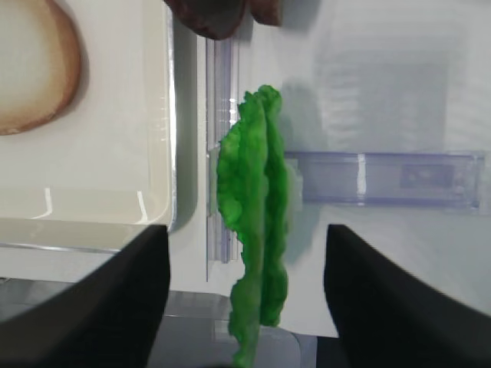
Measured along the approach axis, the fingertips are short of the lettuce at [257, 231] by 0.5 centimetres.
